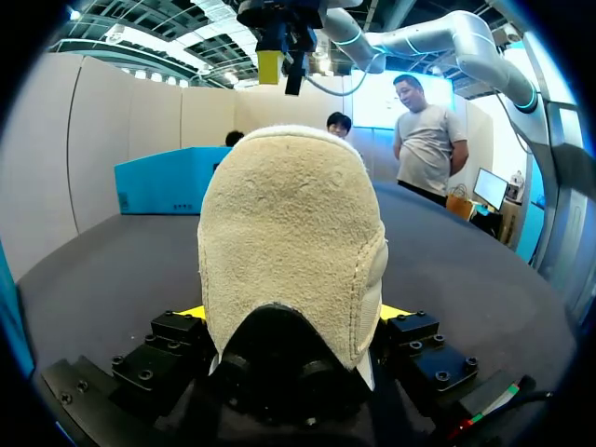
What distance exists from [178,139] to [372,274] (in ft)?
8.577

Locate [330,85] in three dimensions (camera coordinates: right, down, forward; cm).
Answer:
(39.6, -167.2, 184.3)

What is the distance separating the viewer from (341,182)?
60 millimetres

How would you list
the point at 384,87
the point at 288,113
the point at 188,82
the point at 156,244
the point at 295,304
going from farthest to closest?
the point at 188,82, the point at 288,113, the point at 384,87, the point at 156,244, the point at 295,304

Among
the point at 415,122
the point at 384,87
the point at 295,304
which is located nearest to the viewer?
the point at 295,304

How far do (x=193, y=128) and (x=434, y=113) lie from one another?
98.51 inches

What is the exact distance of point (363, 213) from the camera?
0.062 metres

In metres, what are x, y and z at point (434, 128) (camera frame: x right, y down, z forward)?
(0.753, -0.540, 0.778)

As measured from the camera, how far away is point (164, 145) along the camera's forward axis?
1.745 meters

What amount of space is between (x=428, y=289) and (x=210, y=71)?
19.260 ft

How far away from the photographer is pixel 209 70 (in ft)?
11.590

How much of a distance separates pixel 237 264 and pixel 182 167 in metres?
0.369

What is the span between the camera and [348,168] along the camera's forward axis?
0.061 m

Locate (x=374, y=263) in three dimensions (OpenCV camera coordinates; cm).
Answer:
(2.7, 1.2, 6.3)

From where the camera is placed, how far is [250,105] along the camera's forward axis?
225.2 cm

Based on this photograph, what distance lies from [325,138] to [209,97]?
9.213 feet

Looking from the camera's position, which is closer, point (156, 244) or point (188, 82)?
point (156, 244)

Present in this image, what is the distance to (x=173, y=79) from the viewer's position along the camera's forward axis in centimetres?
319.3

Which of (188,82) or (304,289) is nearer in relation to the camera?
(304,289)

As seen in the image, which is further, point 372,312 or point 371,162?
point 371,162

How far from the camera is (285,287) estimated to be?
59 millimetres

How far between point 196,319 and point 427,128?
1225mm

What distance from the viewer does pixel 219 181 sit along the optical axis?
6.3 centimetres
